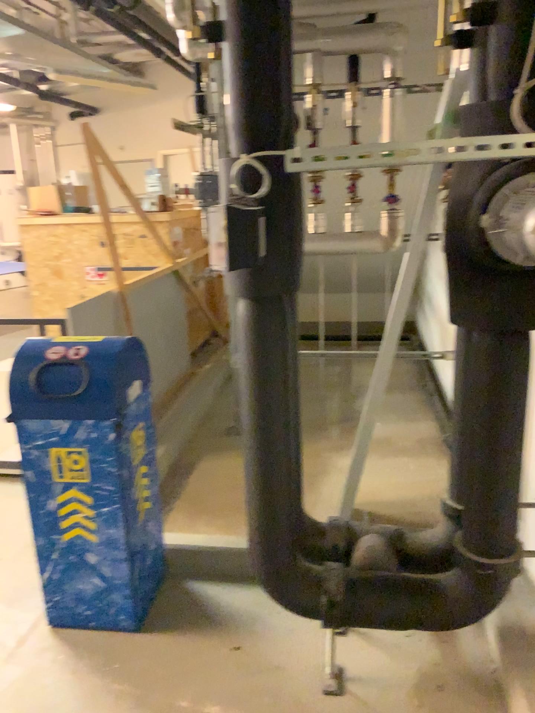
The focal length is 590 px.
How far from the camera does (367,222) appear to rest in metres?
3.41

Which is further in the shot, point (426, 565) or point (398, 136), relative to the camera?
point (398, 136)

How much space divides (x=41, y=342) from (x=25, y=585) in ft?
3.63

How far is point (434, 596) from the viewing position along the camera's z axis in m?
1.76

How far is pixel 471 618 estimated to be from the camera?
1.77 meters

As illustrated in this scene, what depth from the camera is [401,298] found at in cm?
240

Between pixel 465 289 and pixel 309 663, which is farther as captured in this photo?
pixel 309 663

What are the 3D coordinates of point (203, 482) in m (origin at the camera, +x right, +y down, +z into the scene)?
(-0.35, 0.73, 3.27)

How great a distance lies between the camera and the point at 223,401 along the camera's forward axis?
443cm

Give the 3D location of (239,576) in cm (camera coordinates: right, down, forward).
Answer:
(-11, 94, 246)

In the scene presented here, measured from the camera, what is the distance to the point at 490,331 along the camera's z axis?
1487mm

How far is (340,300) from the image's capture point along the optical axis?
3.67 m

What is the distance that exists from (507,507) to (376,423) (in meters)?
2.18

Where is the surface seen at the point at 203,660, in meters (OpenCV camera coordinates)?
(-0.22, 1.07, 2.05)

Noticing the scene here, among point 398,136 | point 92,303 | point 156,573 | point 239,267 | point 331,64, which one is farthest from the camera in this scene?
point 398,136

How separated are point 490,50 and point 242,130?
2.04 ft

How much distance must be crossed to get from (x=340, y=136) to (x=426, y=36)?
899 mm

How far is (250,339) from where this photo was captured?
1.62 m

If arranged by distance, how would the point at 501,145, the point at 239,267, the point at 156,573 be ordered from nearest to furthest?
the point at 501,145
the point at 239,267
the point at 156,573

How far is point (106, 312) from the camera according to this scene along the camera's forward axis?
3.63 metres

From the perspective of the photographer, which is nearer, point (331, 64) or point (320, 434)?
point (331, 64)

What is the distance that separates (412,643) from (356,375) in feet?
6.63

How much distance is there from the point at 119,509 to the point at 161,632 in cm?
50
